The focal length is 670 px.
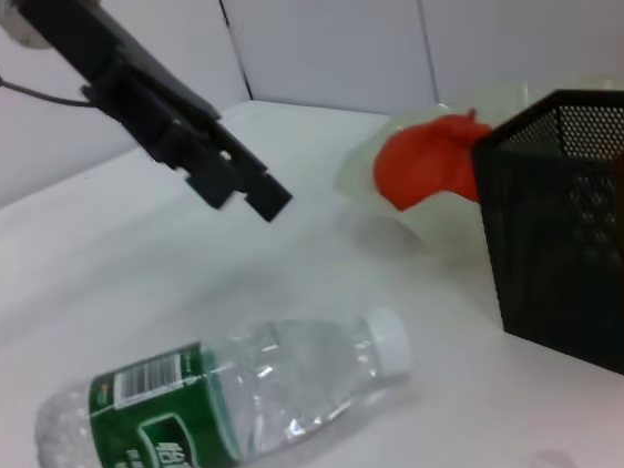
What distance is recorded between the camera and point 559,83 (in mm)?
533

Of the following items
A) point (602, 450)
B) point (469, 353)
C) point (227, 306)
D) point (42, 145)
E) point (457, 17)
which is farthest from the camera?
point (42, 145)

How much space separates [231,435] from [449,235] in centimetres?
18.5

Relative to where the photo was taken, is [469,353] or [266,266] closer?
[469,353]

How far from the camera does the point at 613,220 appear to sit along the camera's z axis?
27.6 centimetres

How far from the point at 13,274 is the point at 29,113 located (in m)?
0.29

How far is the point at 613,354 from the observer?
311 millimetres

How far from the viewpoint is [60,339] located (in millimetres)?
493

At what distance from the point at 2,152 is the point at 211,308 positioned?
503 mm

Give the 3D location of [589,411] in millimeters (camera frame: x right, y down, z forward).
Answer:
(122, 78, 299)

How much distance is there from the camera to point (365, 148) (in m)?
0.52

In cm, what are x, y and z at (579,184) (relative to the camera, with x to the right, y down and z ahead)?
(11.0, -2.0, 27.9)

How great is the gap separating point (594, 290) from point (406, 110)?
44.9 centimetres

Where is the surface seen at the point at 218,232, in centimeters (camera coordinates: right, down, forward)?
(-8.2, -0.1, 59.0)

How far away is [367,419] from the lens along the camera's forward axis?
0.33m

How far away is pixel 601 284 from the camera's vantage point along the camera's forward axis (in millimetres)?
297

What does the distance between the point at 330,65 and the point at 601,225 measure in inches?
21.98

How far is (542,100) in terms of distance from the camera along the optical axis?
34.2cm

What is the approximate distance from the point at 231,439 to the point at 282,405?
0.094ft

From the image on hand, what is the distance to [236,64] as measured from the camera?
974 millimetres

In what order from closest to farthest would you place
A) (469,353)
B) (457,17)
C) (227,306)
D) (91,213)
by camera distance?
(469,353) < (227,306) < (457,17) < (91,213)

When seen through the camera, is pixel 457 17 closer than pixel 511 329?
No

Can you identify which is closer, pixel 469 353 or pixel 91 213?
pixel 469 353
